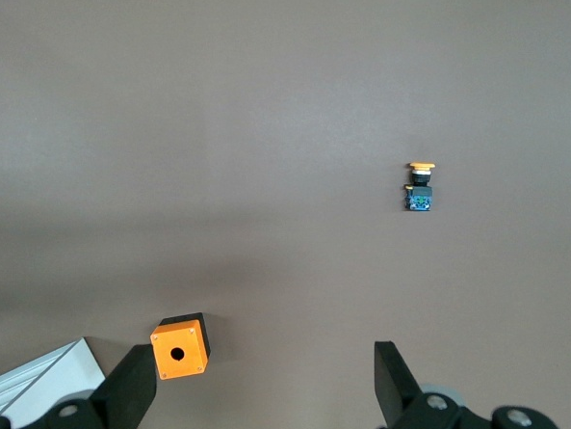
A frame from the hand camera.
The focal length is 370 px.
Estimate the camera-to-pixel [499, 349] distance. 660 millimetres
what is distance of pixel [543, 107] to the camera 602 millimetres
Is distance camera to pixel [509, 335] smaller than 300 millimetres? no
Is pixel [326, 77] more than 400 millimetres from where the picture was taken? yes
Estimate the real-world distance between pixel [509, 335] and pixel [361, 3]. 621 millimetres
